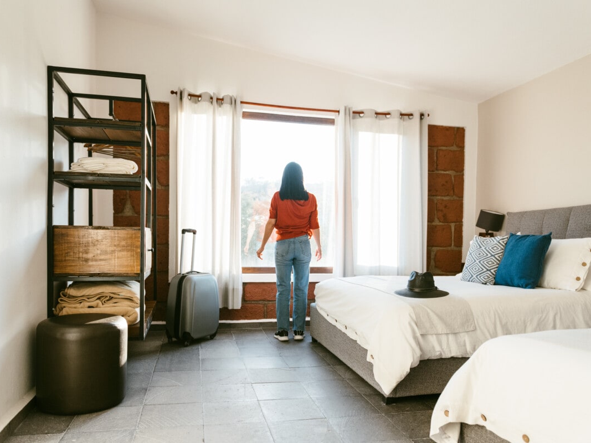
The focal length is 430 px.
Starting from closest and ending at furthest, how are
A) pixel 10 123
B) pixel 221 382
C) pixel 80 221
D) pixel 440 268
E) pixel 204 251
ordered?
pixel 10 123, pixel 221 382, pixel 80 221, pixel 204 251, pixel 440 268

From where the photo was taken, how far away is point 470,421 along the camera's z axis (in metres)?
1.58

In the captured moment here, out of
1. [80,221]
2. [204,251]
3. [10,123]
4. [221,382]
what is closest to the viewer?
[10,123]

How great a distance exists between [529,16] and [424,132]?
66.3 inches

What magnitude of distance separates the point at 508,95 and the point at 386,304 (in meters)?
3.05

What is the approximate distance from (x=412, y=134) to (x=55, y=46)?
332 centimetres

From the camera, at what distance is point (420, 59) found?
392cm

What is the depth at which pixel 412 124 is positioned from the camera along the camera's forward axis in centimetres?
458

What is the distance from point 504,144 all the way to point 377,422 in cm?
334

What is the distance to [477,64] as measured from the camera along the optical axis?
3.87 meters

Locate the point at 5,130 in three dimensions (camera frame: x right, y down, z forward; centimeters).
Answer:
(-131, -41, 195)

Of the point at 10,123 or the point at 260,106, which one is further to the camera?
the point at 260,106

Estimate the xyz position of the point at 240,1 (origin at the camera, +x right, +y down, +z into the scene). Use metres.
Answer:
(-0.43, -1.71, 3.38)

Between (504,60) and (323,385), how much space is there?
306cm

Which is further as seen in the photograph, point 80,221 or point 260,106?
point 260,106

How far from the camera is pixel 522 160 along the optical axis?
4150 mm

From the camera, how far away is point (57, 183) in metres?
2.75

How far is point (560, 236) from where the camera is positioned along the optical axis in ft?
11.3

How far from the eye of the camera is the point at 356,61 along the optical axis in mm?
4172

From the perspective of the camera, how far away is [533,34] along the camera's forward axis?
10.7ft

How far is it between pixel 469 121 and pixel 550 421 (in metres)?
4.10

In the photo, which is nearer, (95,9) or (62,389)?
(62,389)

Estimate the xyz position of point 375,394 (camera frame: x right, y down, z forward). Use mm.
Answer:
(458, 995, 2506)
